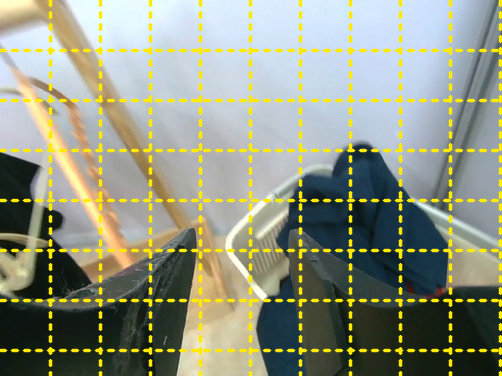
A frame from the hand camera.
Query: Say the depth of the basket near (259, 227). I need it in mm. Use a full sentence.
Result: Measured from the camera, the basket near (259, 227) is 561 mm away.
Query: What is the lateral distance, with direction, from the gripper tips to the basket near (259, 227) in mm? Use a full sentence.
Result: The horizontal offset in the image from the tool tip to the basket near (259, 227) is 20 mm right.
